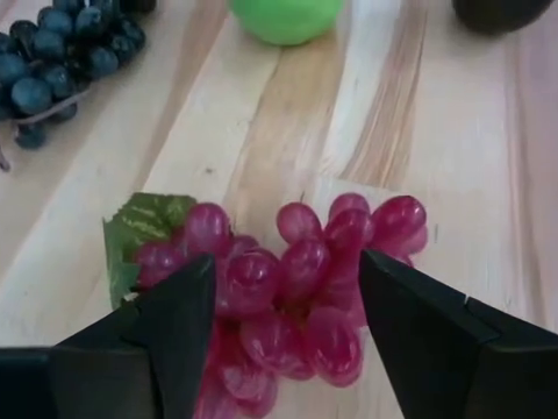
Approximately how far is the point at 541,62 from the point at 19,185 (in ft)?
1.00

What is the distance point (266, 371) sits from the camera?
12.1cm

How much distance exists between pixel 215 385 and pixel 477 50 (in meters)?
0.24

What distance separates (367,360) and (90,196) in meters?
0.15

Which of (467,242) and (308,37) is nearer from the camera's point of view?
(467,242)

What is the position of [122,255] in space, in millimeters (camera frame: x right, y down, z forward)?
(-55, 16, 130)

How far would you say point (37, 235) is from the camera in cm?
18.1

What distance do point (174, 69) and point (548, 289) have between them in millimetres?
227

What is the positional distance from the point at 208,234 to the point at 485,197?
5.31 inches

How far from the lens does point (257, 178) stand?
0.20 meters

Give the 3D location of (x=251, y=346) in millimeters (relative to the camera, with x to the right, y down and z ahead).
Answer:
(-8, 41, 115)

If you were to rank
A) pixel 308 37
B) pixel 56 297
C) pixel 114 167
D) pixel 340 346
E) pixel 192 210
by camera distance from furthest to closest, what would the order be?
pixel 308 37 > pixel 114 167 > pixel 56 297 > pixel 192 210 > pixel 340 346

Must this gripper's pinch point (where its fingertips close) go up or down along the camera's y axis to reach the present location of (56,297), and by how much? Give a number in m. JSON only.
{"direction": "down", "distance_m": 0.023}

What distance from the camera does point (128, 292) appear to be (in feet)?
0.41

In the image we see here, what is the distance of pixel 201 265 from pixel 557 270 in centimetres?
16.0

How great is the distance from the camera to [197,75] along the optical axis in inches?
9.09

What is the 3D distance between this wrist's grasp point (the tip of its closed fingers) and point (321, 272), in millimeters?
17

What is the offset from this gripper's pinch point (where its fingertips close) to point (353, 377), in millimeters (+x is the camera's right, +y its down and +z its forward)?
(18, 33, 5)

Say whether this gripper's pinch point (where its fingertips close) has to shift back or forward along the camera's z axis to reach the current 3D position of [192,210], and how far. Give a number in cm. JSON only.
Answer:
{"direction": "forward", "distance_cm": 3.5}

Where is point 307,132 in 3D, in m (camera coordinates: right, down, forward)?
(0.015, -0.042, 0.208)

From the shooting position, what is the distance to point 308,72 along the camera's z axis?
0.23 m

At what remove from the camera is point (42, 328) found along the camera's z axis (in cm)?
16.1

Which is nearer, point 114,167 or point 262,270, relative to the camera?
point 262,270

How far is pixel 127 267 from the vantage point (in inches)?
4.95

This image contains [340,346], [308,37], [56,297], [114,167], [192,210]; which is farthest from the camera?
[308,37]

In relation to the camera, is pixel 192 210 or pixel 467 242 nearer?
pixel 192 210

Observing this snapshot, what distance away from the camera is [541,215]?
181mm
